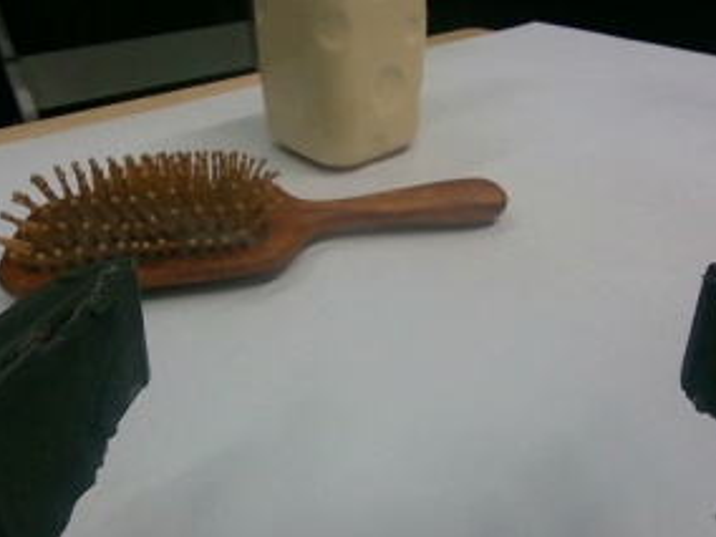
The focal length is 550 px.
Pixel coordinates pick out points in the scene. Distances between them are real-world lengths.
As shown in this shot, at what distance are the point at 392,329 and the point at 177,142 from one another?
0.790 ft

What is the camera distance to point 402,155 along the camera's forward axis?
36.2cm

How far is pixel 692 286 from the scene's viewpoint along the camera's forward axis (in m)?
0.24

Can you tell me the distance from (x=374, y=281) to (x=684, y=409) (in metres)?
0.13

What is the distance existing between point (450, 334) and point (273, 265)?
0.08 metres

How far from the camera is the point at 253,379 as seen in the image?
0.20 metres

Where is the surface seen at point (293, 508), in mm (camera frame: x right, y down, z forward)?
(-19, 70, 160)

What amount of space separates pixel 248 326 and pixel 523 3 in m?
0.77

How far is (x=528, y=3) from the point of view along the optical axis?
79.4 cm

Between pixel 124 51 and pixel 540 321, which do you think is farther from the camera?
pixel 124 51

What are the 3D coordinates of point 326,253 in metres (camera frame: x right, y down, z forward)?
(-0.015, -0.007, 0.268)

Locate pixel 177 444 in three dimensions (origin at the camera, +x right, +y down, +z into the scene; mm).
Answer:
(-58, 57, 178)

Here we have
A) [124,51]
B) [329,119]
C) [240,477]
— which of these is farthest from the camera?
[124,51]

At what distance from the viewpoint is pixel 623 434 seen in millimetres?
180

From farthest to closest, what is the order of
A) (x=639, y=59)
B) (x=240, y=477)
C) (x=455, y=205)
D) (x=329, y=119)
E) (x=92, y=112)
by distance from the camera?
1. (x=639, y=59)
2. (x=92, y=112)
3. (x=329, y=119)
4. (x=455, y=205)
5. (x=240, y=477)

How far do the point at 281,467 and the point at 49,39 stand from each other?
171.9 centimetres

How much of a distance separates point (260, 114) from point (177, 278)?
0.742 feet

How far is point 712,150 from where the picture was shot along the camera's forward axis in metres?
0.37

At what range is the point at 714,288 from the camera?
3.13 inches

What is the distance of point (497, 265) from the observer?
10.21 inches

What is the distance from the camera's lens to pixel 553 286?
9.67 inches

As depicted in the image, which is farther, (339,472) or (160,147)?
(160,147)

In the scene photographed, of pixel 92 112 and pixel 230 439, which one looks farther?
pixel 92 112
